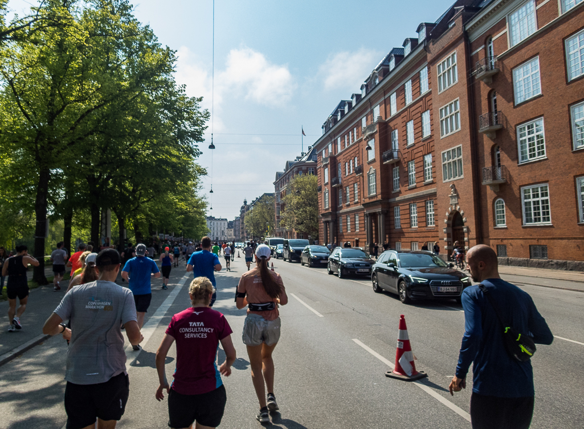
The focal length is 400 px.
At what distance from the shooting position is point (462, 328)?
8289mm

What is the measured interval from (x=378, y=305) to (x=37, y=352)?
8.05m

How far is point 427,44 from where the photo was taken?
1209 inches

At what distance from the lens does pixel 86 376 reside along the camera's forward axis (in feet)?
9.56

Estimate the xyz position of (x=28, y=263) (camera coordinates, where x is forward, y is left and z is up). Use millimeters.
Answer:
(8539, 5592, -1047)

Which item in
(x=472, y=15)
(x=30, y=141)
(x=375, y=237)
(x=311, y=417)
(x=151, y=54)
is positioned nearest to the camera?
(x=311, y=417)

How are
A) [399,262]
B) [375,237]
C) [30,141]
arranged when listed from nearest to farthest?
[399,262] → [30,141] → [375,237]

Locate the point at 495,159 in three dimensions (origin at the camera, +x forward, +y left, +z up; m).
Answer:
(24.81, -12.59, 3.39)

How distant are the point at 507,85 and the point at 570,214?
28.3 ft

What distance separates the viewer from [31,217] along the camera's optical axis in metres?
30.5

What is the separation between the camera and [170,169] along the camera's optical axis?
21.6m

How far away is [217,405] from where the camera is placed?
115 inches

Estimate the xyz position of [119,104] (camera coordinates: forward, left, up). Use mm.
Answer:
(18688, 7999, 5099)

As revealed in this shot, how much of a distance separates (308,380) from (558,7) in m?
23.4

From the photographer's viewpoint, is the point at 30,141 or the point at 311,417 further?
the point at 30,141

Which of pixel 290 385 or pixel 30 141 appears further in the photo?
pixel 30 141

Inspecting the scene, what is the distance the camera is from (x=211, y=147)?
30.9m

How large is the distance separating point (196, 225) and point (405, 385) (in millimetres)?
67496

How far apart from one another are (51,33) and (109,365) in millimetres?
14427

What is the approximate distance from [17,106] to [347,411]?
18.3 meters

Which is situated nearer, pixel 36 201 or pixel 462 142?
pixel 36 201

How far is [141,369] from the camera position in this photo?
19.4 feet

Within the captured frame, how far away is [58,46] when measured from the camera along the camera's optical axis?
52.4 ft
